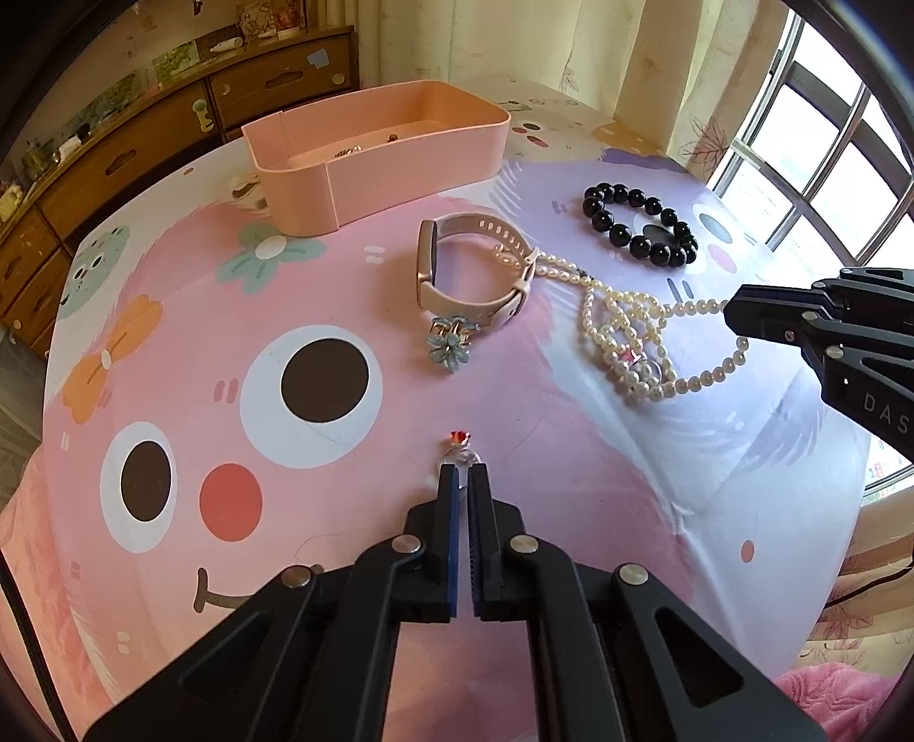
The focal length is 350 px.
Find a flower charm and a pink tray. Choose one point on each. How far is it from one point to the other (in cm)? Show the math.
Flower charm: at (449, 336), depth ≈ 14.5 cm
Pink tray: at (452, 134), depth ≈ 17.2 cm
Difference across the image ≈ 13.1 cm
Depth difference = 17.2 − 14.5 = 2.7 cm
Distance = √(difference across the image² + depth difference²) = √(13.1² + 2.7²) = 13.4 cm
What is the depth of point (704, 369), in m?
0.166
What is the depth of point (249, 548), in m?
0.115
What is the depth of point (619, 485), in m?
0.136
